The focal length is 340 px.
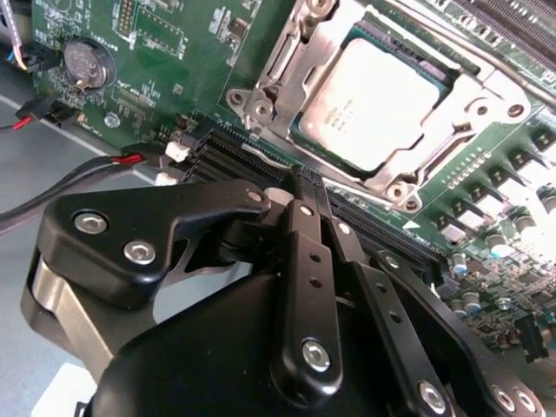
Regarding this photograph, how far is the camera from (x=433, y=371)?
7.1cm

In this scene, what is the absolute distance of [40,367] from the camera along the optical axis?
0.112 metres

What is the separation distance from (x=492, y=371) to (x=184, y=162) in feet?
0.463

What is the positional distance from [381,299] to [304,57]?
8.7cm

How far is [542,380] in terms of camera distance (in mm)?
177

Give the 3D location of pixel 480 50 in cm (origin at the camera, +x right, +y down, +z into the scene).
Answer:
(6.9, -5.3, 11.6)

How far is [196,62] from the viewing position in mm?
144

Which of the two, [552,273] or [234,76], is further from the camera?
[552,273]

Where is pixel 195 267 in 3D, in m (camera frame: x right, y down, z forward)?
(-0.025, 0.019, 0.106)

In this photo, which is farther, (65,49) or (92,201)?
(65,49)

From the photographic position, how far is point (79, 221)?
72 mm

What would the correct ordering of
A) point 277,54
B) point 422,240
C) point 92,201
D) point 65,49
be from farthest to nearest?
point 422,240
point 65,49
point 277,54
point 92,201

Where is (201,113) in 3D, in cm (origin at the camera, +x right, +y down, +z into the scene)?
(-3.5, -4.3, 15.8)

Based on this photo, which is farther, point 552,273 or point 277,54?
point 552,273

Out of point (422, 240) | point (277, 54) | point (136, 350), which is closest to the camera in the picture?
point (136, 350)

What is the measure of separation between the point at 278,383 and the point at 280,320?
0.043 ft

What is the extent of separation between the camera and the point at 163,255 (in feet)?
0.244

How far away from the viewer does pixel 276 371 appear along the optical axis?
62mm

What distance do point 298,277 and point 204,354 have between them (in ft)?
0.094

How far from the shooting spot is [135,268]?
2.68 inches

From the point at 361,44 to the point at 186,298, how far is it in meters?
0.132

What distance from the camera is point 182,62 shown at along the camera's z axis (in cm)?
14.5

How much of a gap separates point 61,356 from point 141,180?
0.093 m
